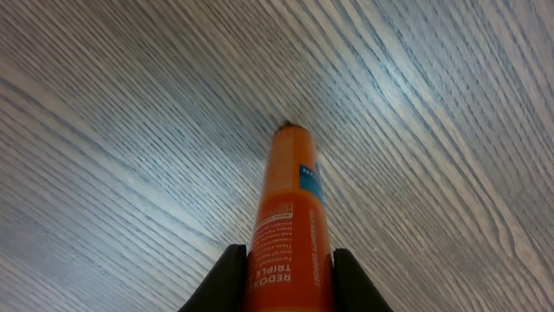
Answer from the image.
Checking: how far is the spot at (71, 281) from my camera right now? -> 23.0 centimeters
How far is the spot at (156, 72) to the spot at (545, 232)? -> 26.6 centimeters
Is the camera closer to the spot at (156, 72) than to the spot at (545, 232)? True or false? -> true
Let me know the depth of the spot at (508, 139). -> 17.5 centimeters
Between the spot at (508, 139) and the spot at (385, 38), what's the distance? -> 9.7 centimeters
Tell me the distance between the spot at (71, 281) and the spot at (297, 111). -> 20.8 centimeters
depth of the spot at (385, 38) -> 15.6 centimeters
